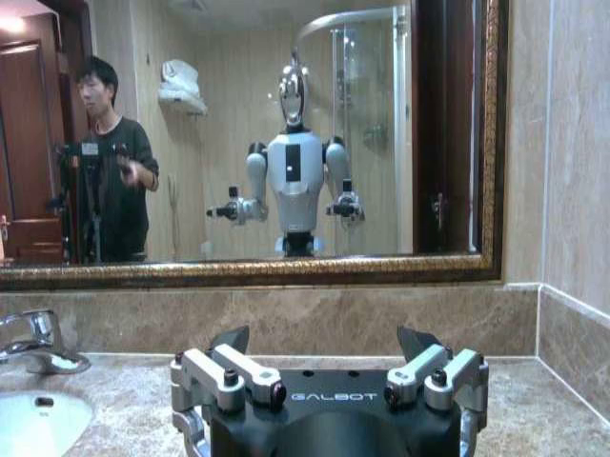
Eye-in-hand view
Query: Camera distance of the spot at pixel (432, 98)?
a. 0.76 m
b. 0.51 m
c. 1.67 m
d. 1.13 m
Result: c
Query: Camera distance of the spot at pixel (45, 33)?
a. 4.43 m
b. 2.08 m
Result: b
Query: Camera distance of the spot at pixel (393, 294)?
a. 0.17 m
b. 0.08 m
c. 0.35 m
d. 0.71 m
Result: d
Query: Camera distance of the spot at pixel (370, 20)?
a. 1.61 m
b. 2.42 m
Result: b
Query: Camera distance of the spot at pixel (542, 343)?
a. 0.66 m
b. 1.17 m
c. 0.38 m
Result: a
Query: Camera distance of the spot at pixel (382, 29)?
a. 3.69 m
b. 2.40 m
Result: b
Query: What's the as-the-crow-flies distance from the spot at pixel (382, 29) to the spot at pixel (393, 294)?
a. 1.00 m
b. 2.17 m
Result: b
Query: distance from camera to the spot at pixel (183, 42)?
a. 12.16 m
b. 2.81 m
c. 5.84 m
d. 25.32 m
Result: b
